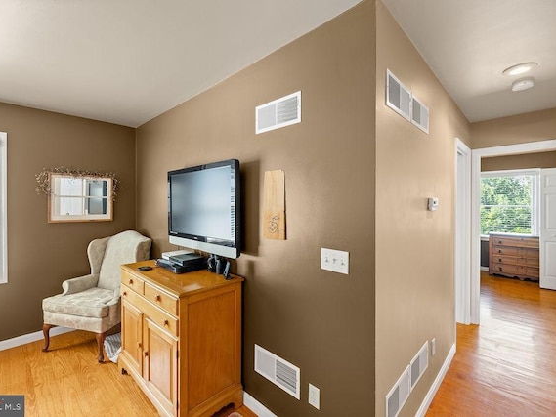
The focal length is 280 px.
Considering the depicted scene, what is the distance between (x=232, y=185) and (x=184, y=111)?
1.26m

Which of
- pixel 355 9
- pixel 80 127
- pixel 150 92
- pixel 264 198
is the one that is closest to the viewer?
pixel 355 9

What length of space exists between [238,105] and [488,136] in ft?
9.99

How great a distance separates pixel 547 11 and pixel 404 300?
173 centimetres

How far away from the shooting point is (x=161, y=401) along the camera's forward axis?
179 cm

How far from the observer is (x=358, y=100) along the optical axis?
1427 mm

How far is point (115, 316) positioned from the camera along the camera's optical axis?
8.45ft

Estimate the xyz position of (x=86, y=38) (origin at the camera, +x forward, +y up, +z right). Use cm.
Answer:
(169, 106, -120)

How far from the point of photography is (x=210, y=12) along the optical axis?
1465mm

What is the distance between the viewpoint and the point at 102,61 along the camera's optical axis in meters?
1.95

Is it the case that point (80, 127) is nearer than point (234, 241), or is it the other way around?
point (234, 241)

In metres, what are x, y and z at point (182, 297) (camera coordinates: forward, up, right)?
(1.63, -0.53, -0.57)

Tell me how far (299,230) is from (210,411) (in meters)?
1.32

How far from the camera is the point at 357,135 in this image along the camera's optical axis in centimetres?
143

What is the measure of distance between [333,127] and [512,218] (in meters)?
6.09

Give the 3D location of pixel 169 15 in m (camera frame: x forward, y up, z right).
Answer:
(1.49, 1.06, -0.59)

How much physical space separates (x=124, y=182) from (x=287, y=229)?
2732 millimetres

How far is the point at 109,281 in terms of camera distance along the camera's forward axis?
9.84 ft

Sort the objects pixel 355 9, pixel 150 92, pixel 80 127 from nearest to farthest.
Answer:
1. pixel 355 9
2. pixel 150 92
3. pixel 80 127

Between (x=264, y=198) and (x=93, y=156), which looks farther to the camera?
(x=93, y=156)

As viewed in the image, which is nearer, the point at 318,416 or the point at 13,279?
the point at 318,416

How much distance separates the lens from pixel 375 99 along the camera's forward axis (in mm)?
1372

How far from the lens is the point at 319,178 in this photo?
159cm
